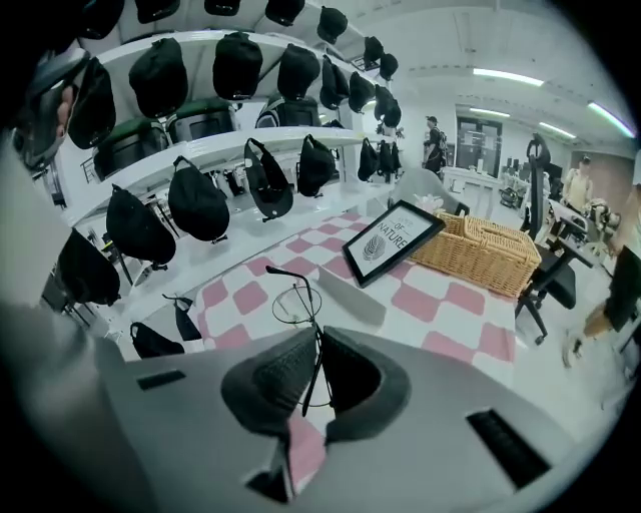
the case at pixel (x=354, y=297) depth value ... 24.3 centimetres
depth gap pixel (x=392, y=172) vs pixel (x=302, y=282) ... 75.5 centimetres
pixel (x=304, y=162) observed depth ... 52.4 centimetres
